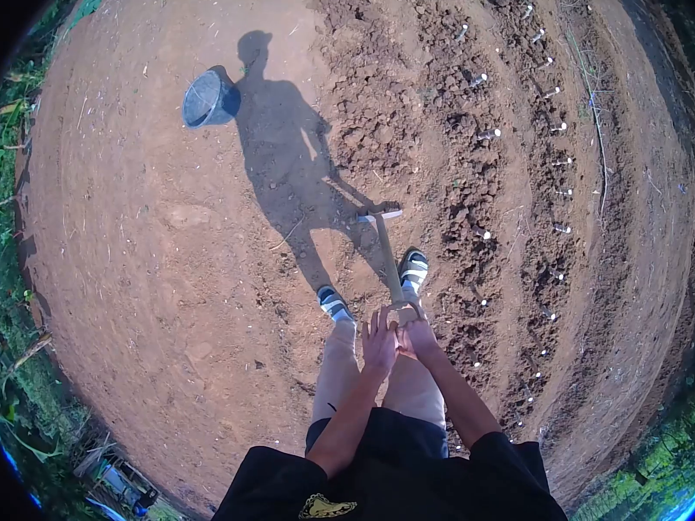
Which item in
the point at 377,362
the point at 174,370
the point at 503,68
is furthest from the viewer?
the point at 174,370

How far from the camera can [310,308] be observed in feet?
4.37

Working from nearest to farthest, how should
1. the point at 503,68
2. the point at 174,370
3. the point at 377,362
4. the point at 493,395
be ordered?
the point at 377,362, the point at 503,68, the point at 493,395, the point at 174,370

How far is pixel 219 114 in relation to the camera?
3.571ft

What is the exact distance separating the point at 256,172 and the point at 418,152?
771mm

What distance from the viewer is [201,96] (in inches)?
45.06

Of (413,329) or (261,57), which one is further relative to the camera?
(261,57)

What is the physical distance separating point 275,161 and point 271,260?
0.49 meters

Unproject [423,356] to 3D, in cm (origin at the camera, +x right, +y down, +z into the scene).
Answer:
(16.4, 21.0, 53.7)

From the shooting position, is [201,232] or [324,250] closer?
[324,250]

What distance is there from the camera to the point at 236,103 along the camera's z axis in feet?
3.86

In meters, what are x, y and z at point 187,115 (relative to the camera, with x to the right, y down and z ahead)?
(-0.901, -0.792, 1.115)

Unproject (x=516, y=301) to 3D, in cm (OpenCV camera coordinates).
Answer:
(88.4, 21.6, 118.8)

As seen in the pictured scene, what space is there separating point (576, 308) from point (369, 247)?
4.741ft

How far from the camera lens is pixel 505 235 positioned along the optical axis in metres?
1.11

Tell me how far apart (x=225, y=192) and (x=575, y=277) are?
6.953 feet

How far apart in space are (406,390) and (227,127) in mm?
1538

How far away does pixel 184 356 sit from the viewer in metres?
1.69

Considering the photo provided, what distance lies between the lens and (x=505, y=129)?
0.96 meters

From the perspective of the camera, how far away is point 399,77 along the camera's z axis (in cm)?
97.1

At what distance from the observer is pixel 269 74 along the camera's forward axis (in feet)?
3.35

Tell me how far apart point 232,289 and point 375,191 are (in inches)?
42.56

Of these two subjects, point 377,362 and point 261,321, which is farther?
point 261,321
